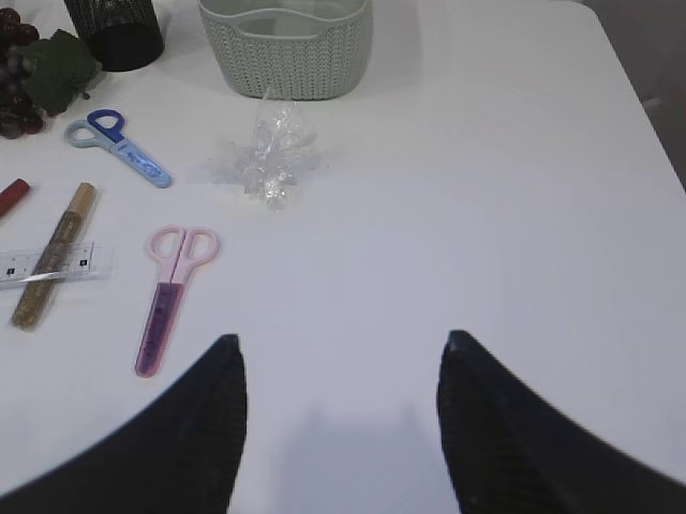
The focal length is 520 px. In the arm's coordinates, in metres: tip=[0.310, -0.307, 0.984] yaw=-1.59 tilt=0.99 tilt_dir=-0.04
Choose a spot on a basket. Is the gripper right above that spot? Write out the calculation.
Basket: at (301, 50)
Where the gripper would land: (321, 484)
Error right in the picture ≈ -0.020 m
Error up in the picture ≈ 0.345 m
Picture right, in the arm's axes = (cos(yaw), sin(yaw)) = (cos(-1.59), sin(-1.59)) = (-0.019, -1.000)
Picture up, in the arm's axes = (-sin(yaw), cos(yaw)) = (1.000, -0.019)
Move = error right × picture right + error up × picture up = -0.020 × (-0.019, -1.000) + 0.345 × (1.000, -0.019) = (0.345, 0.013) m
New position = tip + move = (0.310, -0.307) + (0.345, 0.013) = (0.655, -0.294) m
Length of the move = √(0.345² + 0.013²) = 0.345 m
Lined up (within 0.02 m)? 0.345 ≥ 0.02, so no
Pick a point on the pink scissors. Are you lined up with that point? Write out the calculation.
Pink scissors: at (177, 267)
Where the gripper would land: (321, 484)
Error right in the picture ≈ -0.109 m
Error up in the picture ≈ 0.152 m
Picture right, in the arm's axes = (cos(yaw), sin(yaw)) = (cos(-1.59), sin(-1.59)) = (-0.019, -1.000)
Picture up, in the arm's axes = (-sin(yaw), cos(yaw)) = (1.000, -0.019)
Move = error right × picture right + error up × picture up = -0.109 × (-0.019, -1.000) + 0.152 × (1.000, -0.019) = (0.154, 0.106) m
New position = tip + move = (0.310, -0.307) + (0.154, 0.106) = (0.464, -0.201) m
Length of the move = √(0.154² + 0.106²) = 0.187 m
Lined up (within 0.02 m)? 0.187 ≥ 0.02, so no
